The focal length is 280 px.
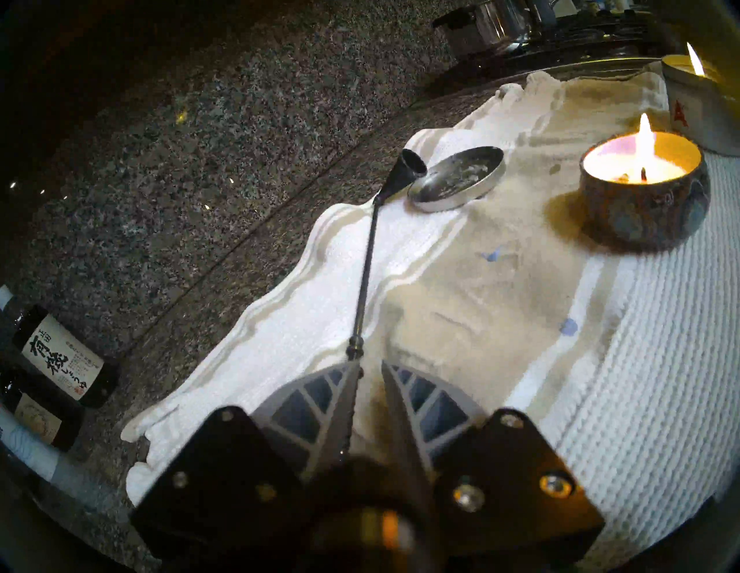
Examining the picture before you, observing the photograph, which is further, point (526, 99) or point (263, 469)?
point (526, 99)

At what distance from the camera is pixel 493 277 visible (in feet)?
0.45

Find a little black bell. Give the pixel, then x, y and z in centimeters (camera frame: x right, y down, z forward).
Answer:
(413,163), at (3.9, -10.7, 23.9)

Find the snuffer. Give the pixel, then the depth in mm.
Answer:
[366,272], 198 mm

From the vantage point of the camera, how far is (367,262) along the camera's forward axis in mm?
207

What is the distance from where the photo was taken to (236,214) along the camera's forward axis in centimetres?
45.3

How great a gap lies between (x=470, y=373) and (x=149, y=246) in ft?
1.53

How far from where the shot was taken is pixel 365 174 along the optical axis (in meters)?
0.39

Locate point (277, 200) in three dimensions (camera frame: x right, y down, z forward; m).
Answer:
(-0.162, -0.156, 0.492)

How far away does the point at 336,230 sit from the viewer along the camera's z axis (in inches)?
9.83

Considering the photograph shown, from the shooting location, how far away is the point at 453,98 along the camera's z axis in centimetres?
49.0

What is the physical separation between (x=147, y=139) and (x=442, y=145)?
1.339 feet

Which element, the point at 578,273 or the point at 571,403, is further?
the point at 578,273

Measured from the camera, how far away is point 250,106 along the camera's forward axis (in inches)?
16.85

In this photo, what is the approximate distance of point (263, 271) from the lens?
0.32 meters

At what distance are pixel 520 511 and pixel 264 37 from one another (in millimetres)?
631

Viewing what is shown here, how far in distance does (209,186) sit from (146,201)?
0.10m

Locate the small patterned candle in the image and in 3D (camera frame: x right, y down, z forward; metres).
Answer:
[639,192], at (0.102, -0.036, 0.086)

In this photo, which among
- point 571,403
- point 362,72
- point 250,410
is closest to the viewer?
point 571,403

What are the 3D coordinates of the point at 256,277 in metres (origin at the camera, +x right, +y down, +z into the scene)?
(-0.129, -0.011, 0.318)
